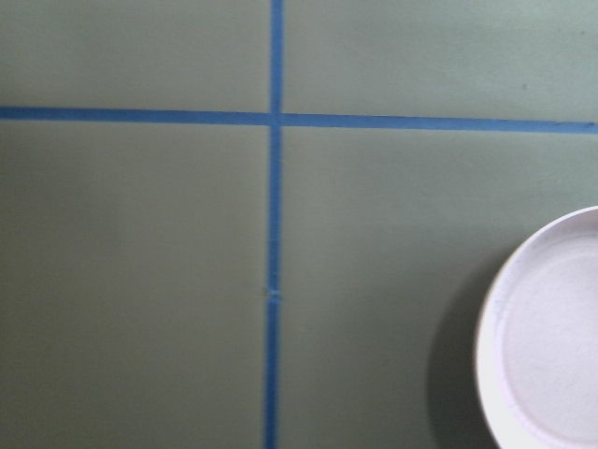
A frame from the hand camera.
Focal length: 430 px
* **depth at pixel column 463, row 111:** 35.7 centimeters
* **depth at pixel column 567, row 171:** 36.5 centimeters
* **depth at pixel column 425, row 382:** 34.5 centimeters
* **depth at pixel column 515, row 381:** 34.4 centimeters
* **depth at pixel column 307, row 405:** 33.3 centimeters
